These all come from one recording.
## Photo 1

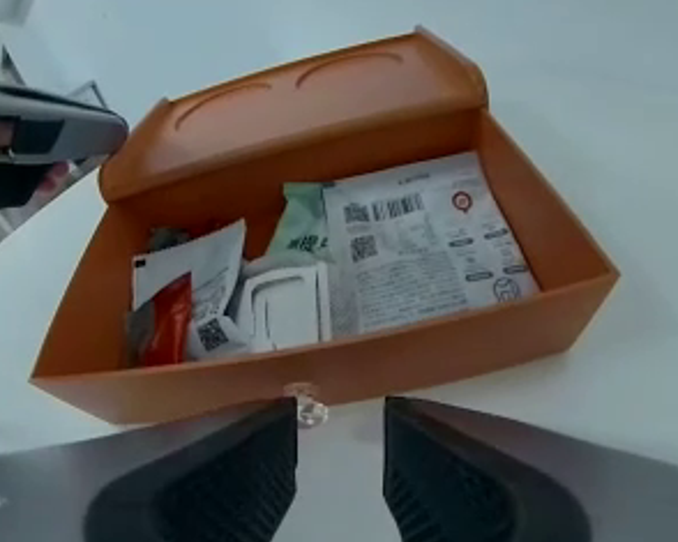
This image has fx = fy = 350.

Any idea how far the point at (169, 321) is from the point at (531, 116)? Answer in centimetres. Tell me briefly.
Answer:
About 32.3 centimeters apart.
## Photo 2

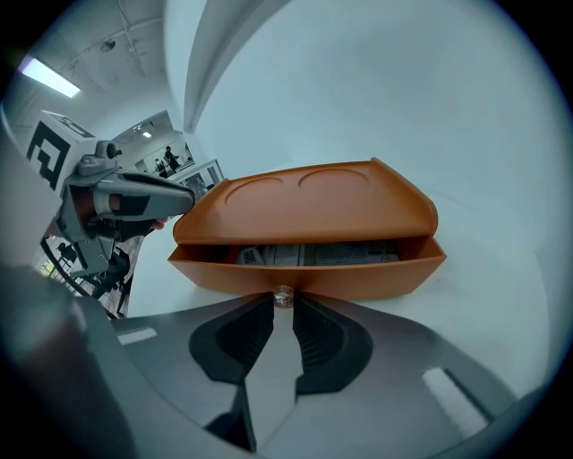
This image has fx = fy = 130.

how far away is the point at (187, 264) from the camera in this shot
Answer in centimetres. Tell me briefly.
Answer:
Estimated at 11.8 centimeters.
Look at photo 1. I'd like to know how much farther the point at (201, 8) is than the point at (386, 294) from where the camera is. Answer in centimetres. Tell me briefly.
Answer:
Around 42.8 centimeters deeper.
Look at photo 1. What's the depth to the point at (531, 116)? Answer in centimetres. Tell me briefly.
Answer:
Somewhere near 26.5 centimeters.
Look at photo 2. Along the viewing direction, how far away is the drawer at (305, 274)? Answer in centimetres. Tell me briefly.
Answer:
9.8 centimeters.
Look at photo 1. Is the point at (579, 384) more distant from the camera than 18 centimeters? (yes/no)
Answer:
no
